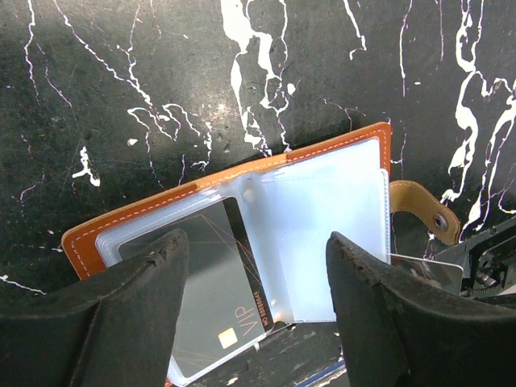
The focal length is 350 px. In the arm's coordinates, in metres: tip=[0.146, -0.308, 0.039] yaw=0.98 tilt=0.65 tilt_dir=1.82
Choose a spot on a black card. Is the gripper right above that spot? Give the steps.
Black card: at (206, 274)
Where the gripper would land: (242, 225)
Offset right in the picture ≈ -0.019 m
Offset up in the picture ≈ -0.021 m
Picture right, in the arm's axes = (cos(yaw), sin(yaw)) = (cos(0.98), sin(0.98)) = (0.557, 0.830)
Picture up, in the arm's axes = (-sin(yaw), cos(yaw)) = (-0.830, 0.557)
Move = offset right × picture right + offset up × picture up = -0.019 × (0.557, 0.830) + (-0.021) × (-0.830, 0.557) = (0.007, -0.027) m
New position = tip + move = (0.146, -0.308) + (0.007, -0.027) = (0.153, -0.335) m
Length of the move = √(0.007² + (-0.027)²) = 0.028 m
Lined up (within 0.02 m)? 0.028 ≥ 0.02, so no
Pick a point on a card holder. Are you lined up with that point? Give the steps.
Card holder: at (191, 193)
Where the gripper would land: (242, 225)
Offset right in the picture ≈ -0.020 m
Offset up in the picture ≈ 0.018 m
Picture right, in the arm's axes = (cos(yaw), sin(yaw)) = (cos(0.98), sin(0.98)) = (0.557, 0.830)
Picture up, in the arm's axes = (-sin(yaw), cos(yaw)) = (-0.830, 0.557)
Move = offset right × picture right + offset up × picture up = -0.020 × (0.557, 0.830) + 0.018 × (-0.830, 0.557) = (-0.026, -0.007) m
New position = tip + move = (0.146, -0.308) + (-0.026, -0.007) = (0.120, -0.315) m
Length of the move = √((-0.026)² + (-0.007)²) = 0.027 m
Lined up (within 0.02 m)? 0.027 ≥ 0.02, so no
